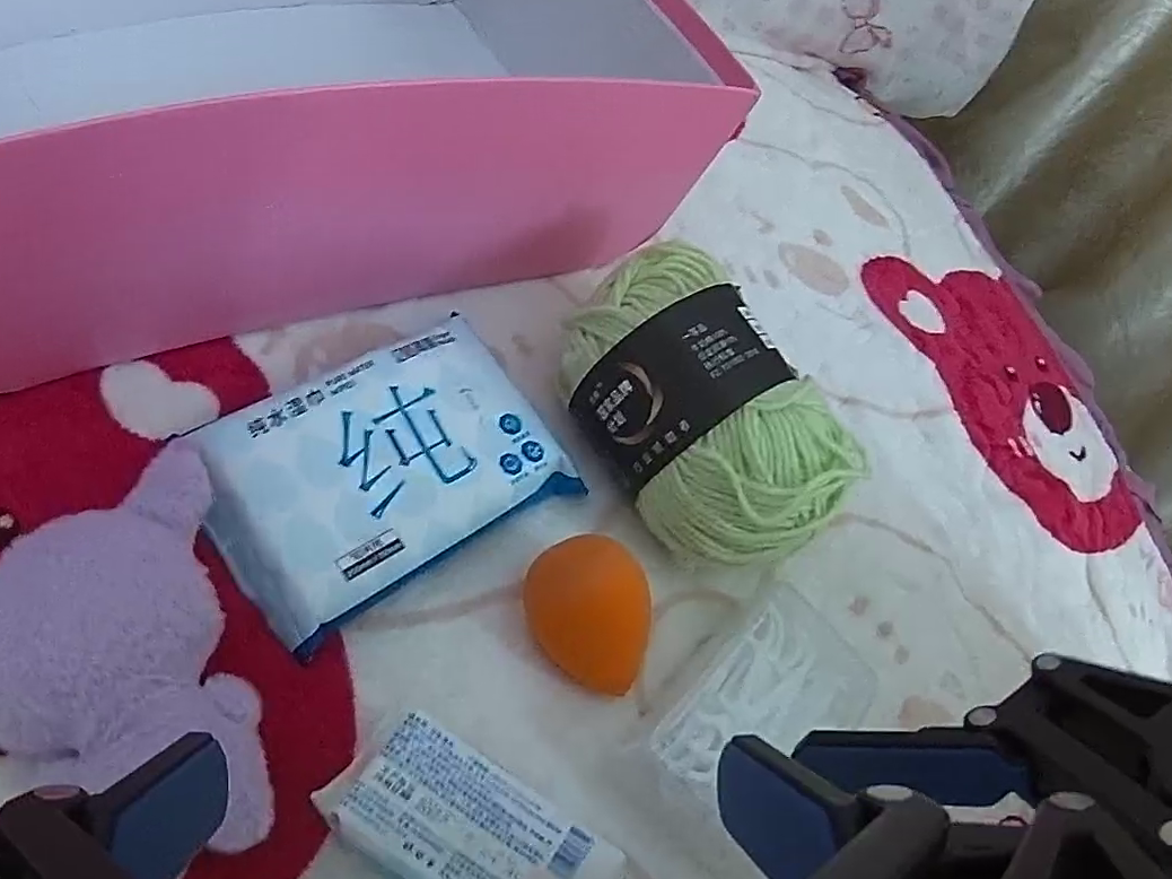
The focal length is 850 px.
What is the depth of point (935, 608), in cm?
33.5
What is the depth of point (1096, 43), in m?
0.55
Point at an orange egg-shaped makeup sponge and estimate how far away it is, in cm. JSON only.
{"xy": [585, 592], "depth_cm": 25.6}
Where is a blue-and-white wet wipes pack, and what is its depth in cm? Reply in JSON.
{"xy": [347, 480], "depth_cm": 26.5}
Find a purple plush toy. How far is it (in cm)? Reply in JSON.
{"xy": [77, 649], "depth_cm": 19.7}
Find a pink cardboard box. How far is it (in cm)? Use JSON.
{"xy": [165, 144], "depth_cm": 18.7}
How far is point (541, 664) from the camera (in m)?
0.28
